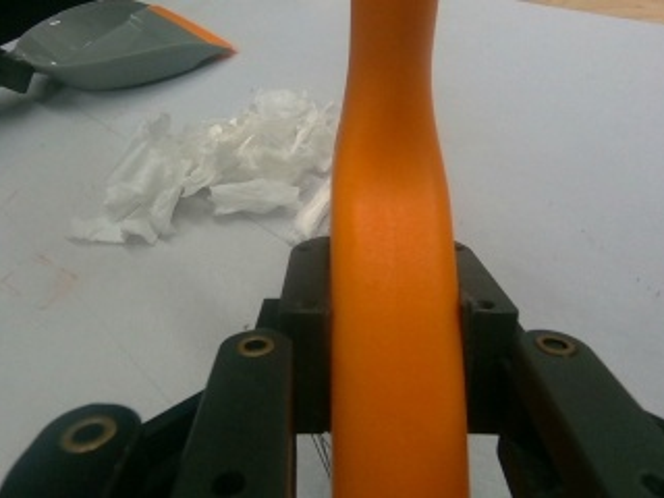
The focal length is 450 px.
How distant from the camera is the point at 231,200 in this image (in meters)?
0.25

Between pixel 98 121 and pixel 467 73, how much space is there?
0.923 feet

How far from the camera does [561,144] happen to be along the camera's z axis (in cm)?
25.6

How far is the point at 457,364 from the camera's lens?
7.3 centimetres

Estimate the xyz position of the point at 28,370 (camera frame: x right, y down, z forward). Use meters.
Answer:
(-0.143, 0.057, 0.213)

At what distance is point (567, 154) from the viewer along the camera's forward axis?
250mm

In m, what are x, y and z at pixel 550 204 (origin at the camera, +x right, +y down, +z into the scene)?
(0.113, -0.023, 0.230)

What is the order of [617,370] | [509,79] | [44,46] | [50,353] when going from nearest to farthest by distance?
[617,370], [50,353], [509,79], [44,46]

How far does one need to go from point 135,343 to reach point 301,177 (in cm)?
12.7

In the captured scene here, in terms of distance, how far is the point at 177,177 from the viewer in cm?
25.1

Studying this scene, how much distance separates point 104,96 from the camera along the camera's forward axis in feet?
1.23

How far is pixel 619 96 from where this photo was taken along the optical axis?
27.5 centimetres

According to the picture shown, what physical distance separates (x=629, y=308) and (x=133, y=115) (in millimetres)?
348

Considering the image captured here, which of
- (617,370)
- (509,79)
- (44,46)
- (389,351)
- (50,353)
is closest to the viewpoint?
(389,351)

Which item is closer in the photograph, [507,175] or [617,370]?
[617,370]

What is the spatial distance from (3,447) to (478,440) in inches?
7.64

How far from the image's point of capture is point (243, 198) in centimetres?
25.2

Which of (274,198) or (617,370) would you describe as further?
(274,198)

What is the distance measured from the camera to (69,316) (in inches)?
9.04

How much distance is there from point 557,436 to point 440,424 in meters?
0.02

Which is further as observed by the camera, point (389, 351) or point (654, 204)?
point (654, 204)

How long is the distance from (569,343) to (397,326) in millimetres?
27

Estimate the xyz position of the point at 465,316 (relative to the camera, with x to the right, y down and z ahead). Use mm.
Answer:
(22, 11, 75)
